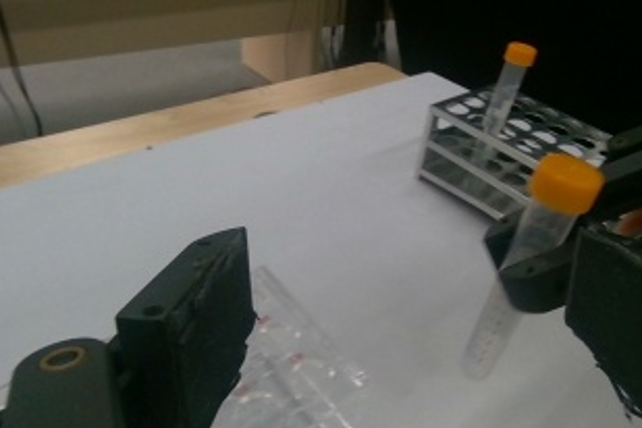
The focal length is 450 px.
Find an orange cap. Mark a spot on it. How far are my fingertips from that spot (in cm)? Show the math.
Where the fingertips would meet: at (403, 257), depth ≈ 11.2 cm
Orange cap: at (566, 181), depth ≈ 14.1 cm
Ahead = object depth − fingertip depth = 14.1 − 11.2 = 2.9 cm
Right of the fingertips ≈ 5.4 cm
Down from the fingertips ≈ -2.3 cm
Total distance = √(ahead² + right² + down²) = √(2.9² + 5.4² + (-2.3)²) = 6.5 cm
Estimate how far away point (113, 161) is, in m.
0.385
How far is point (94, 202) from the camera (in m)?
0.342
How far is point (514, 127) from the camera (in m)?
0.360
